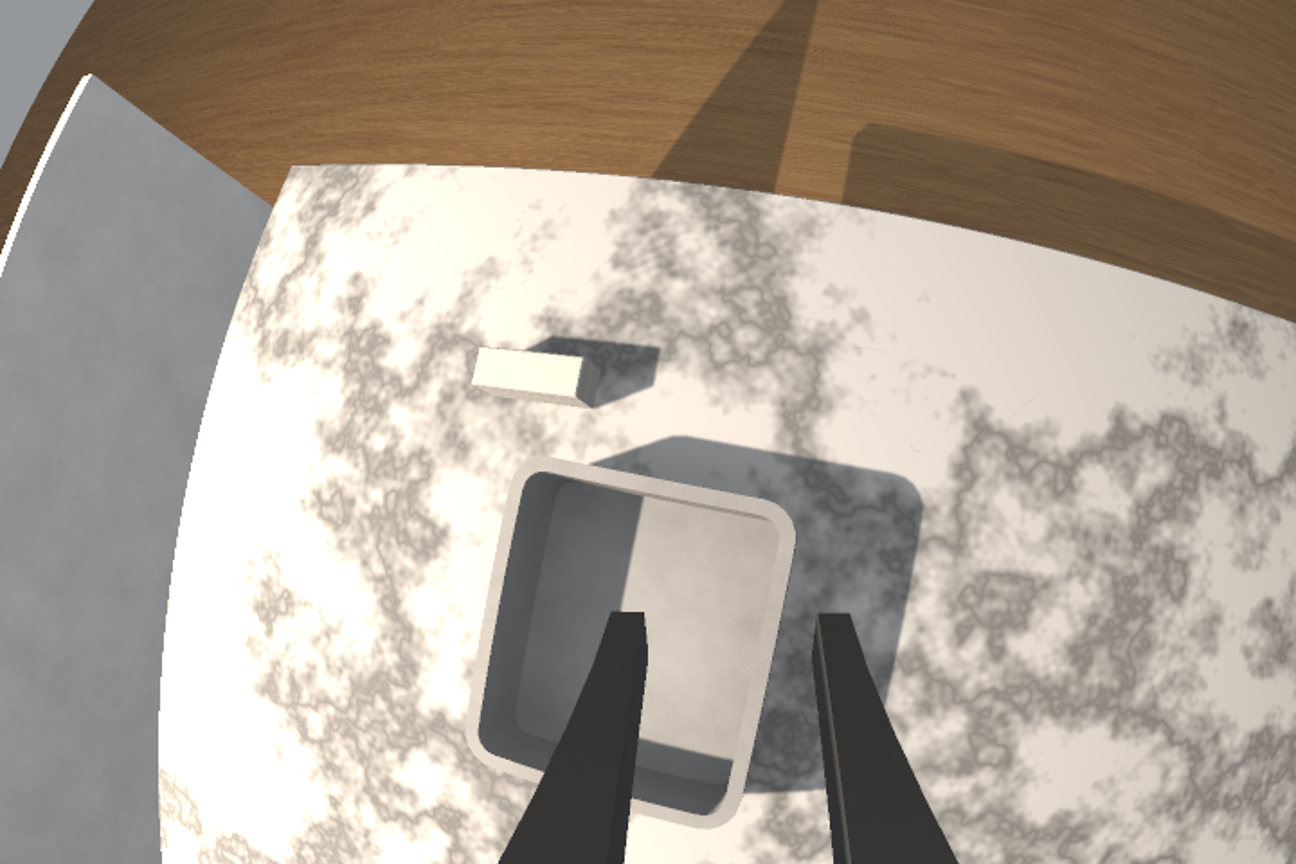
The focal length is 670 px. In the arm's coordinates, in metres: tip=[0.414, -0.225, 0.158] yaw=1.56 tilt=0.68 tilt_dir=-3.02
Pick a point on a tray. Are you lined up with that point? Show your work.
Tray: pixel (690, 620)
Where the gripper would land, going straight down: (771, 588)
Offset right in the picture: about -0.044 m
Offset up in the picture: about -0.019 m
Picture right, in the arm's axes = (cos(yaw), sin(yaw)) = (cos(1.56), sin(1.56)) = (0.011, 1.000)
Picture up, in the arm's axes = (-sin(yaw), cos(yaw)) = (-1.000, 0.011)
Move = offset right * picture right + offset up * picture up = -0.044 * (0.011, 1.000) + (-0.019) * (-1.000, 0.011) = (0.019, -0.044) m
Target = tip + move = (0.414, -0.225) + (0.019, -0.044) = (0.433, -0.269) m
Distance to move = sqrt(0.019^2 + (-0.044)^2) = 0.048 m
Lined up (within 0.02 m)? 0.048 >= 0.02, so no
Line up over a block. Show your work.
Block: pixel (537, 377)
Where the gripper would land, going straight down: (771, 588)
Offset right in the picture: about -0.122 m
Offset up in the picture: about 0.103 m
Picture right, in the arm's axes = (cos(yaw), sin(yaw)) = (cos(1.56), sin(1.56)) = (0.011, 1.000)
Picture up, in the arm's axes = (-sin(yaw), cos(yaw)) = (-1.000, 0.011)
Move = offset right * picture right + offset up * picture up = -0.122 * (0.011, 1.000) + 0.103 * (-1.000, 0.011) = (-0.104, -0.121) m
Target = tip + move = (0.414, -0.225) + (-0.104, -0.121) = (0.310, -0.346) m
Distance to move = sqrt((-0.104)^2 + (-0.121)^2) = 0.160 m
Lined up already (within 0.02 m)? 0.160 >= 0.02, so no
